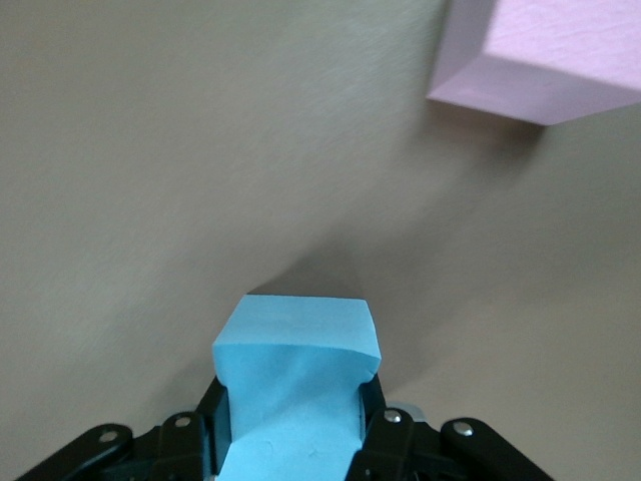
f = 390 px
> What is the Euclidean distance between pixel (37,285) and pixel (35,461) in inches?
3.8
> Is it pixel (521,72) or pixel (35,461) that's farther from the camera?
pixel (35,461)
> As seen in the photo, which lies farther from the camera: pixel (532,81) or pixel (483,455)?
pixel (532,81)
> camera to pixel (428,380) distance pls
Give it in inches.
7.8
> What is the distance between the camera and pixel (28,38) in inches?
6.8
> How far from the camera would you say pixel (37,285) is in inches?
7.4
